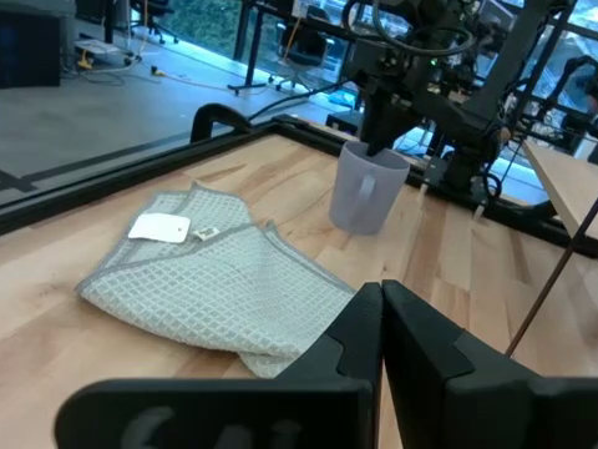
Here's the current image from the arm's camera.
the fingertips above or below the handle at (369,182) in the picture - Below
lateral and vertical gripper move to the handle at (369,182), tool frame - Right 0.022 m, down 0.058 m
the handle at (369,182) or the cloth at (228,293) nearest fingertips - The cloth
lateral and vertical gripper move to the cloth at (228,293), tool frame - Left 0.098 m, down 0.099 m
